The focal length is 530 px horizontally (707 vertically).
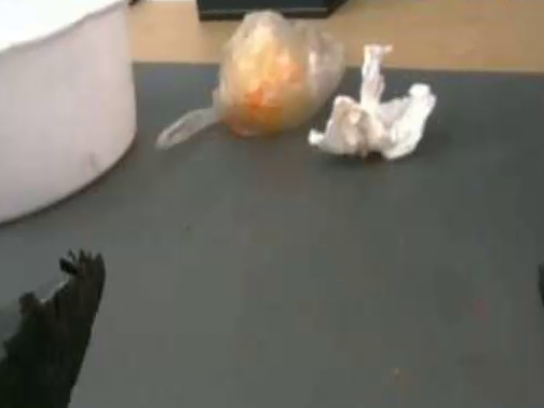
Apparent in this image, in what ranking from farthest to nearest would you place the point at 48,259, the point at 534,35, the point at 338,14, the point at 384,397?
the point at 338,14
the point at 534,35
the point at 48,259
the point at 384,397

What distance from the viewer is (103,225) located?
1.137ft

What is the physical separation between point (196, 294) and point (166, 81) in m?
0.324

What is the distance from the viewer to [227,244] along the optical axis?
1.017 feet

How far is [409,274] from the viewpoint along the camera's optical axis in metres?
0.272

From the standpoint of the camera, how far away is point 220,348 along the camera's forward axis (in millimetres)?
247

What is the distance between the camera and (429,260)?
0.916 feet

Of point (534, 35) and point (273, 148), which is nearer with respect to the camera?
point (273, 148)

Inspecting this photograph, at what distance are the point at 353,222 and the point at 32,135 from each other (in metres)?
0.216

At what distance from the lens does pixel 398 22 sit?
62.9cm

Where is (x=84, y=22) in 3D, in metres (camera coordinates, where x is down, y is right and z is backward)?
(-0.091, -0.125, -0.364)

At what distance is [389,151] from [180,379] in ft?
0.652

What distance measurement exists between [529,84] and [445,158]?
13.0 centimetres

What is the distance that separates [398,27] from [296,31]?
0.231 metres

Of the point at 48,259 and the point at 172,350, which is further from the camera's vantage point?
the point at 48,259

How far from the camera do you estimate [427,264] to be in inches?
10.88

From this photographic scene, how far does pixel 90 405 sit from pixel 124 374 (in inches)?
0.74

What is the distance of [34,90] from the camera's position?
1.133 feet

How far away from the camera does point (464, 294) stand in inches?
10.11

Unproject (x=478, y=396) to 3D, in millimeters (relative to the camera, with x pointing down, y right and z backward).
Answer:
(60, 85, -209)

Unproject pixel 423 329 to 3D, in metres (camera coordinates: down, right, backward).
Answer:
(0.044, 0.071, -0.242)

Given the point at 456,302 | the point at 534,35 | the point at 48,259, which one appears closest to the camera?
the point at 456,302

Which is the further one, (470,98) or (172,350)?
(470,98)
